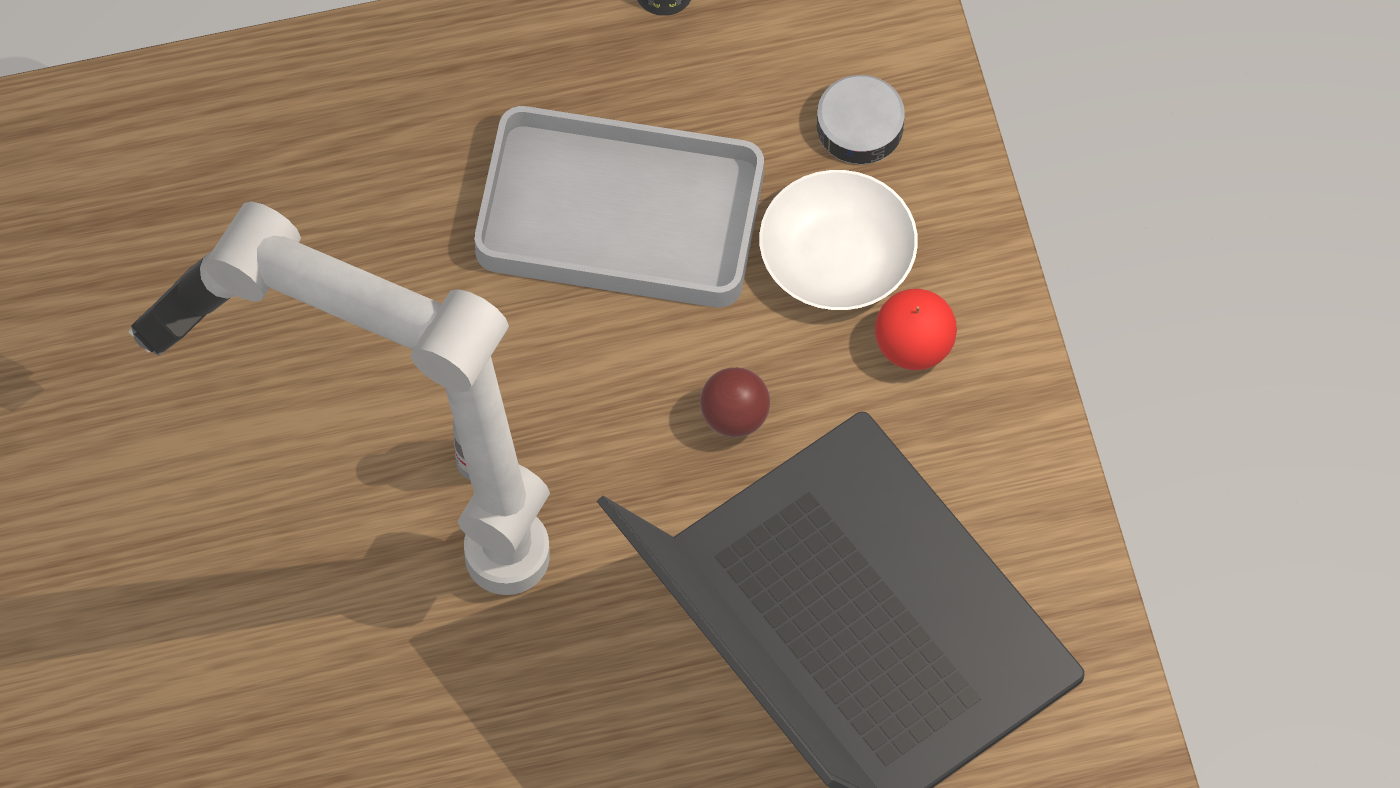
> What depth would a depth sensor at the camera report for pixel [937, 667]?
4.6 m
> Give me the range from the camera to pixel [873, 643].
4.7 m
> What depth would a depth sensor at the camera report for the laptop seen at [861, 613]?
4.7 m
> Distance of the tray seen at [619, 206] from the lens?
4.9 m
> please estimate depth for the bowl seen at [838, 240]
4.8 m
> Is the can seen at [860, 119] at less than 10 m from the camera? (yes/no)
yes
> Pixel [597, 701]: less than 2.8 m from camera? (yes/no)
no
